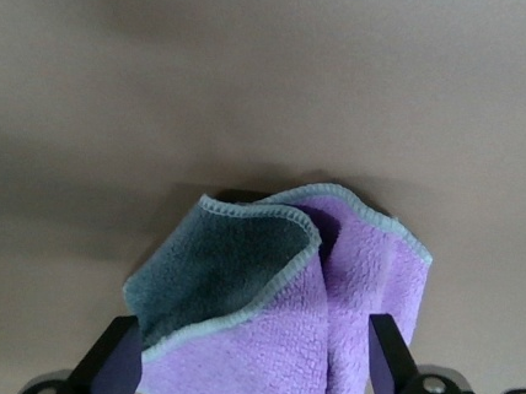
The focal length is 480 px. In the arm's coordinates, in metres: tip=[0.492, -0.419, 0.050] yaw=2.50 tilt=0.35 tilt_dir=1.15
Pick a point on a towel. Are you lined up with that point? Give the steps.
Towel: pixel (284, 350)
Spot straight below the gripper: (253, 290)
Gap right in the picture ≈ 0.010 m
Gap up in the picture ≈ -0.024 m
Picture right, in the arm's axes = (cos(yaw), sin(yaw)) = (cos(2.50), sin(2.50)) = (-0.801, 0.598)
Picture up, in the arm's axes = (-sin(yaw), cos(yaw)) = (-0.598, -0.801)
Move = gap right × picture right + gap up × picture up = 0.010 × (-0.801, 0.598) + (-0.024) × (-0.598, -0.801) = (0.006, 0.025) m
New position = tip + move = (0.492, -0.419) + (0.006, 0.025) = (0.498, -0.394) m
Length of the move = √(0.006² + 0.025²) = 0.026 m
Lined up (within 0.02 m)? 0.026 ≥ 0.02, so no
